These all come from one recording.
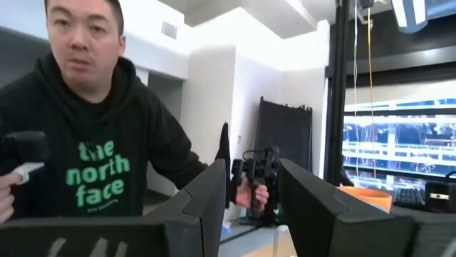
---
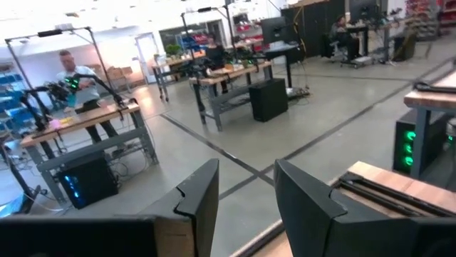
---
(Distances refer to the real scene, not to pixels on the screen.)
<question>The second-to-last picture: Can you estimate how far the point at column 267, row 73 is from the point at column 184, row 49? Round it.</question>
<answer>1.5 m</answer>
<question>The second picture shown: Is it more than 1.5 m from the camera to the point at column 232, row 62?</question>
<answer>yes</answer>
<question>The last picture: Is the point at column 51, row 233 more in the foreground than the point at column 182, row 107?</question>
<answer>yes</answer>
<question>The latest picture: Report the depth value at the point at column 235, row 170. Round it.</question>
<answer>2.5 m</answer>
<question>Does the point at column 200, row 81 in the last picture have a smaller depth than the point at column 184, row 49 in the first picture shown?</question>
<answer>yes</answer>
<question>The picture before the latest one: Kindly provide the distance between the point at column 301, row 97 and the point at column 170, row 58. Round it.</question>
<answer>2.3 m</answer>
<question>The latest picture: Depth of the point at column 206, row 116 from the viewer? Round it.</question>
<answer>3.8 m</answer>
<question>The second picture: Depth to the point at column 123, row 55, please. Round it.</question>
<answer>5.6 m</answer>
